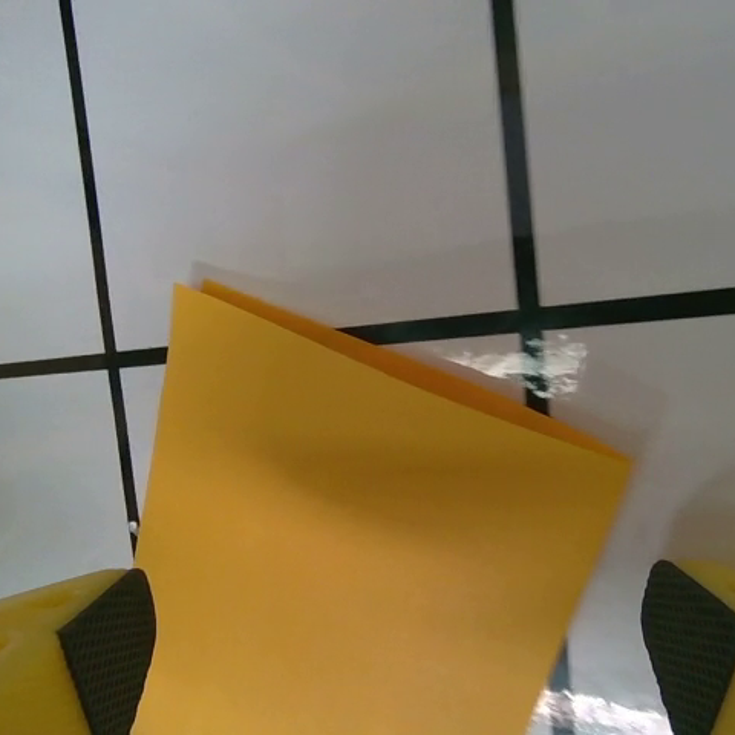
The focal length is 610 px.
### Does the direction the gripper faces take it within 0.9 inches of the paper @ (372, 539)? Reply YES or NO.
YES

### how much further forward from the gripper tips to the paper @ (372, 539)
0.9 inches

